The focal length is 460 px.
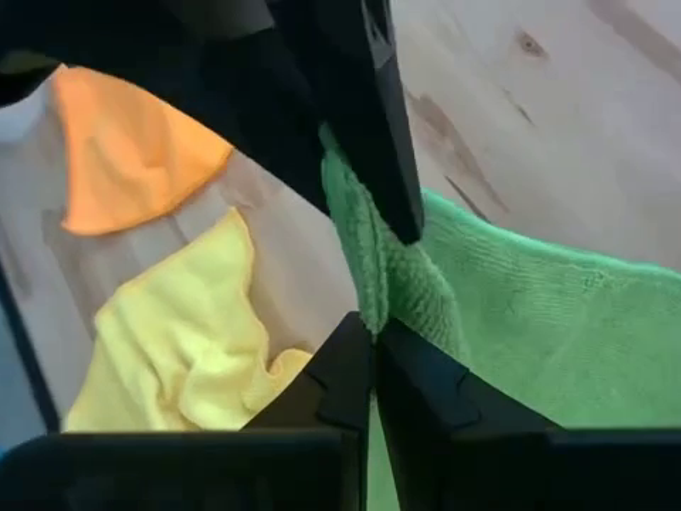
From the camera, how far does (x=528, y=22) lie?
0.877 ft

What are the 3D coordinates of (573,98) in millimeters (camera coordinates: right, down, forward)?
(129, -87, 254)

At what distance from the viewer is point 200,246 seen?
1.112 feet

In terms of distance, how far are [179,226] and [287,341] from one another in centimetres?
12.7

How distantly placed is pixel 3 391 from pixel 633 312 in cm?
202.8

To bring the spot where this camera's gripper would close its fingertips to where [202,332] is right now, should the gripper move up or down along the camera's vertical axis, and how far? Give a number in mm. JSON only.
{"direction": "down", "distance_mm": 37}

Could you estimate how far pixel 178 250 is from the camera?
35.0 cm

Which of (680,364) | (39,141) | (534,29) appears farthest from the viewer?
(39,141)

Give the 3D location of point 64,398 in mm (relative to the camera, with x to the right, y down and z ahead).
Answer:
(-230, 119, 380)

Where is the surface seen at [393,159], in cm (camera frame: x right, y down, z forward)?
(0.9, -1.7, 8.2)

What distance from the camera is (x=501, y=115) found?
26.8 cm

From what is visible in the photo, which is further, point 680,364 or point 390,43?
point 680,364

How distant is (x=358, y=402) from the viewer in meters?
0.066

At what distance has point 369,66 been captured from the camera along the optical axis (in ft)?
0.238

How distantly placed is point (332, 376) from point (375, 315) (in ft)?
0.084

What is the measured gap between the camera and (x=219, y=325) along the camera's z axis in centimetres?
32.2

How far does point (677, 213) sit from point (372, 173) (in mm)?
219

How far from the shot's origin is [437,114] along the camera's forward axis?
0.928 feet

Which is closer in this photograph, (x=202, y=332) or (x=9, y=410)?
(x=202, y=332)

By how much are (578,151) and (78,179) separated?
0.380 meters

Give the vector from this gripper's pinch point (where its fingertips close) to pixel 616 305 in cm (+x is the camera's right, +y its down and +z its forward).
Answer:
(11.8, 0.5, 10.3)

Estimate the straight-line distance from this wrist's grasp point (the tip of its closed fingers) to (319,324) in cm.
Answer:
19.3

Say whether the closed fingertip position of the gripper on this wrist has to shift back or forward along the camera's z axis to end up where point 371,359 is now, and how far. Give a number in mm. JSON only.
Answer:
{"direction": "back", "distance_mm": 26}

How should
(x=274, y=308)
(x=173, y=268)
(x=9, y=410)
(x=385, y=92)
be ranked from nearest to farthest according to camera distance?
(x=385, y=92), (x=274, y=308), (x=173, y=268), (x=9, y=410)

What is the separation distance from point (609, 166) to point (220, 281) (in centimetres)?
25.1

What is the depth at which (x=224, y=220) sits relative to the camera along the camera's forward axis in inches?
13.15

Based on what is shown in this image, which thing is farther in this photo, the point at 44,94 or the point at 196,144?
the point at 44,94
